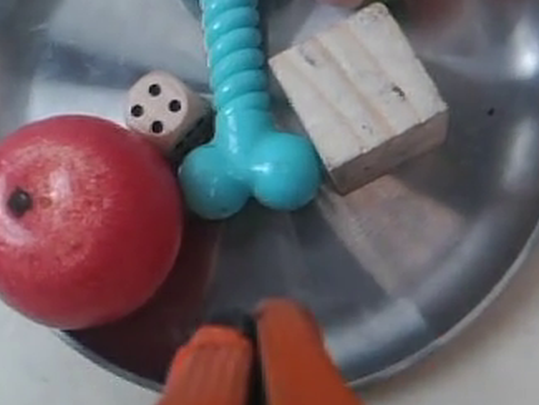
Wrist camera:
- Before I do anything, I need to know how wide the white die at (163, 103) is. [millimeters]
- 26mm
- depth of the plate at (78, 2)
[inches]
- 15.2in
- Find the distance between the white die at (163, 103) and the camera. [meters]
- 0.331m
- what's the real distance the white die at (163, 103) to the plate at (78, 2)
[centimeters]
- 8.8cm
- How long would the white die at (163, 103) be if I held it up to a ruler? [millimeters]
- 37mm
